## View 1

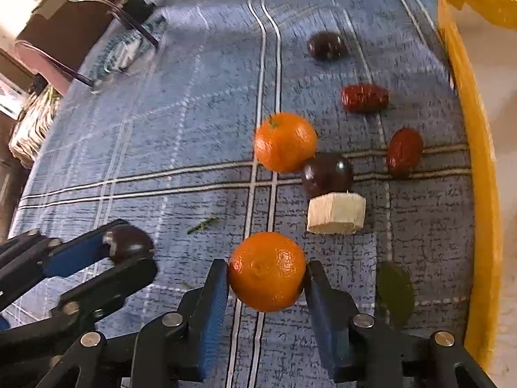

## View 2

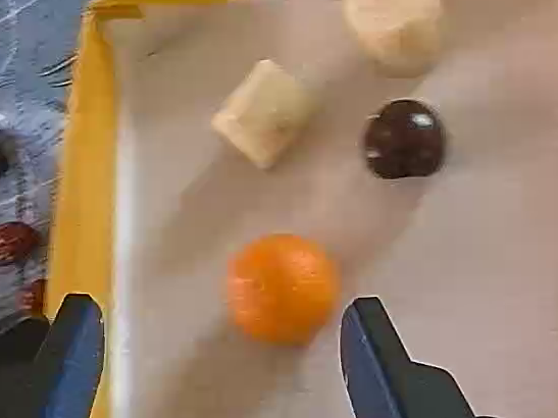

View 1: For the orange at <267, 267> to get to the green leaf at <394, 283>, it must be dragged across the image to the right.
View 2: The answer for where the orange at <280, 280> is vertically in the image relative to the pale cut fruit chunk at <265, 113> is down.
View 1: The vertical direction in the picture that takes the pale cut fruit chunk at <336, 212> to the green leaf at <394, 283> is down.
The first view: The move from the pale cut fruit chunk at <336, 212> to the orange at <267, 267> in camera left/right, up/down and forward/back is 33 mm left, 21 mm down and 20 mm back.
